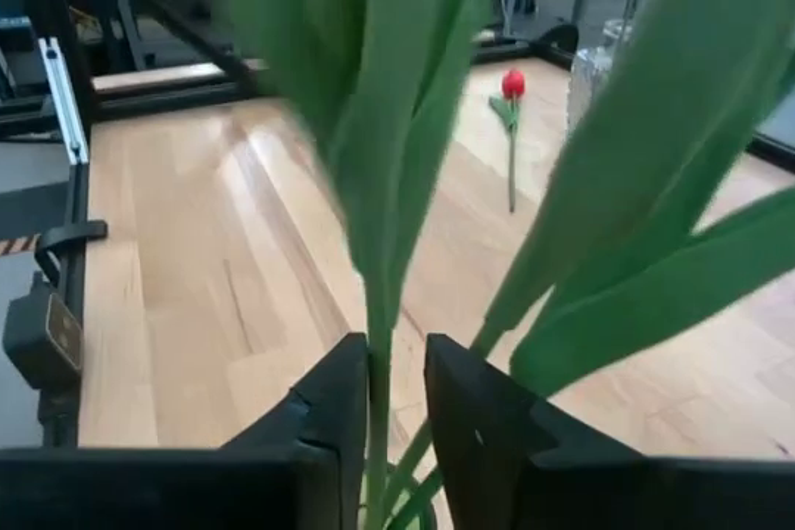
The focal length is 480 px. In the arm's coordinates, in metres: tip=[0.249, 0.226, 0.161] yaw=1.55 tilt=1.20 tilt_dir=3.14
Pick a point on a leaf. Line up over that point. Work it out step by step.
Leaf: pixel (742, 264)
Going straight down, the gripper lands at: (399, 349)
Gap right in the picture: about 0.058 m
Gap up in the picture: about -0.008 m (measured in the arm's xy plane; from this camera angle, the point appears above the landing spot)
Picture right, in the arm's axes = (cos(yaw), sin(yaw)) = (cos(1.55), sin(1.55)) = (0.021, 1.000)
Picture up, in the arm's axes = (-sin(yaw), cos(yaw)) = (-1.000, 0.021)
Move = gap right * picture right + gap up * picture up = 0.058 * (0.021, 1.000) + (-0.008) * (-1.000, 0.021) = (0.009, 0.058) m
New position = tip + move = (0.249, 0.226) + (0.009, 0.058) = (0.258, 0.284) m
Distance to move = sqrt(0.009^2 + 0.058^2) = 0.059 m
Already lined up (within 0.02 m)? 0.059 >= 0.02, so no
